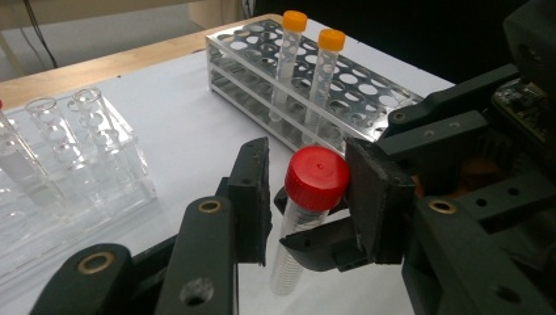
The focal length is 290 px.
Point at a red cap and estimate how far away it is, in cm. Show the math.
Location: (317, 177)
Endpoints: (287, 170), (345, 186)
Size in pixels = √((345 - 287)² + (186 - 170)²) = 60 px
True size ≈ 2.0 cm
Depth = focal length × true size / size in pixels = 290 × 2.0 / 60 = 9.7 cm
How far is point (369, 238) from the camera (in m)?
0.08
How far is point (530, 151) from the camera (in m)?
0.10
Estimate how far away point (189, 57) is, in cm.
42.9
